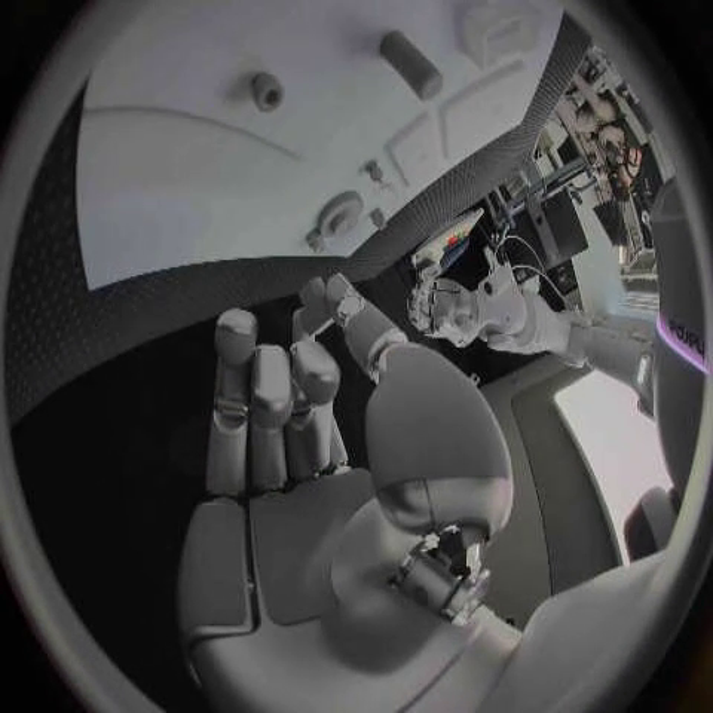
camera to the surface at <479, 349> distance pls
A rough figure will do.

Somewhere near 270 centimetres.

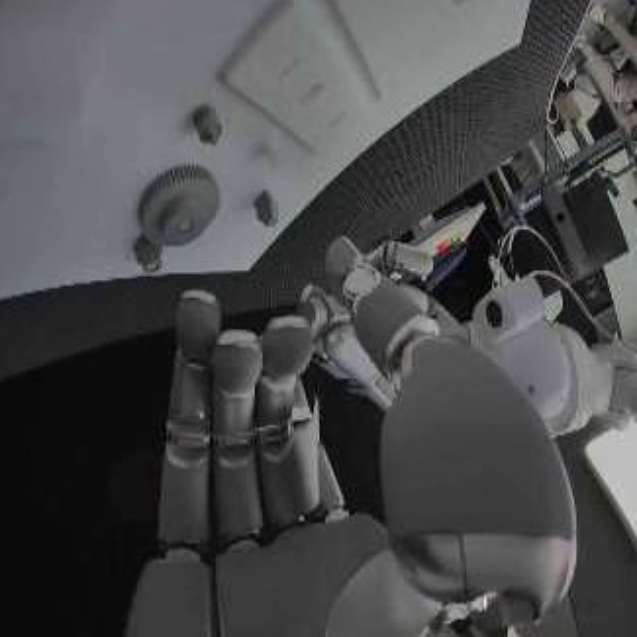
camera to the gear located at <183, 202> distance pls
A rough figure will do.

Somewhere near 17 centimetres.

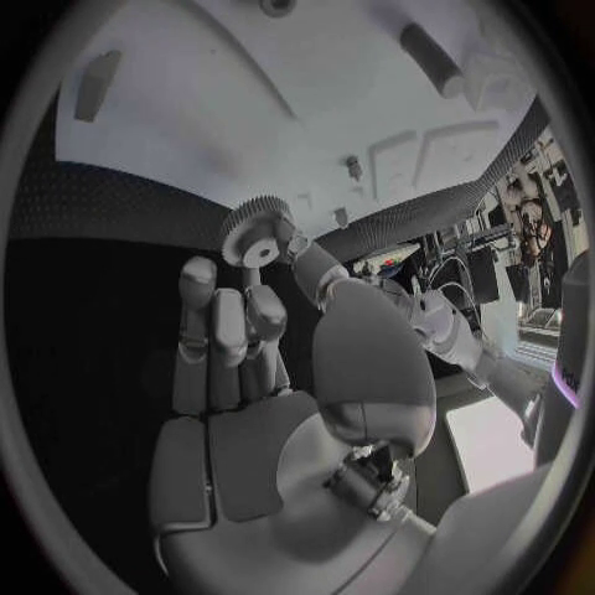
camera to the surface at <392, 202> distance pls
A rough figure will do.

Somewhere near 25 centimetres.

